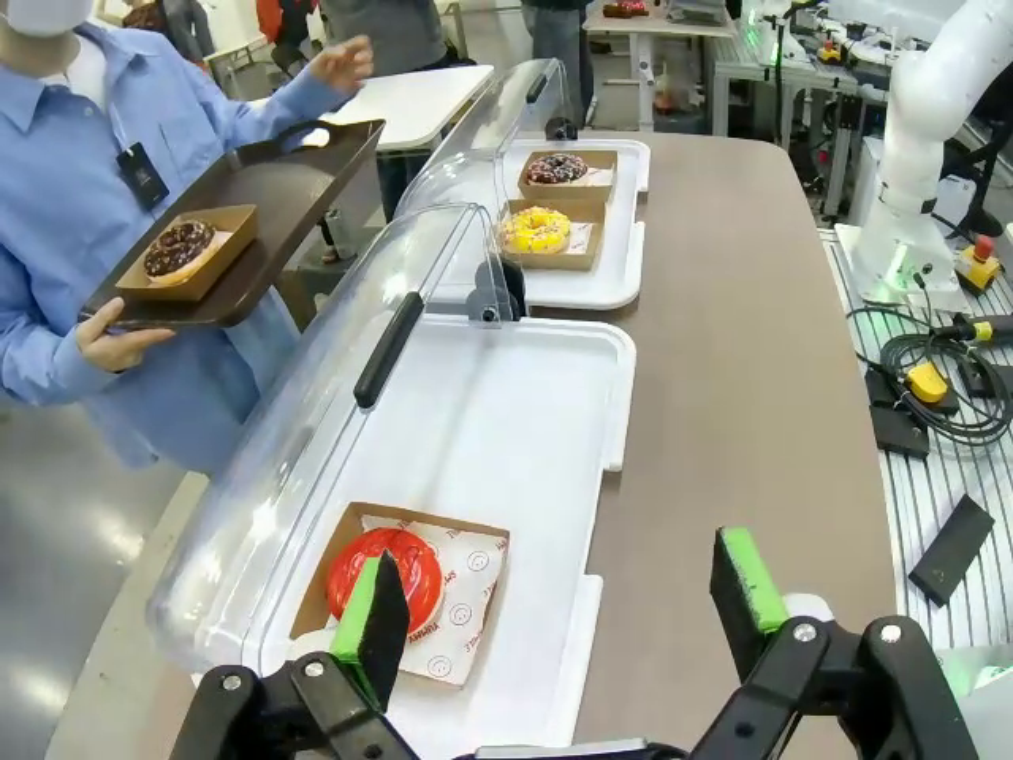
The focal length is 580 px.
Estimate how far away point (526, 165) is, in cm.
84.3
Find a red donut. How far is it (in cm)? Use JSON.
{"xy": [421, 573], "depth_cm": 41.6}
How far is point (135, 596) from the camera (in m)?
1.381
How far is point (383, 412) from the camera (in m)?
0.568
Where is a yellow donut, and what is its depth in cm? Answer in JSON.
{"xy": [535, 230], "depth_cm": 72.1}
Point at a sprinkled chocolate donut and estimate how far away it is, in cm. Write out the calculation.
Position in the image: (556, 165)
Endpoints: (524, 168), (588, 168)
Apparent size = 588 - 524 = 64 px
Physical size ≈ 9.6 cm
Distance = focal length * physical size / apparent size = 580 * 9.6 / 64 = 87.0 cm
